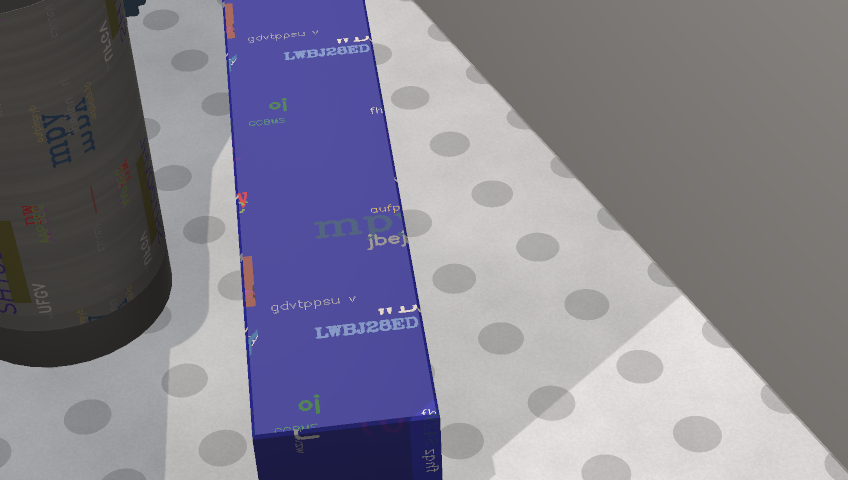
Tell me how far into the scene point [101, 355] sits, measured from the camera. 498 millimeters
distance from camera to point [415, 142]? 568 millimeters
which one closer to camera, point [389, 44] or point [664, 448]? Point [664, 448]
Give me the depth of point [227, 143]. 571 millimeters
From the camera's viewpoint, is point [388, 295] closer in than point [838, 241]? Yes
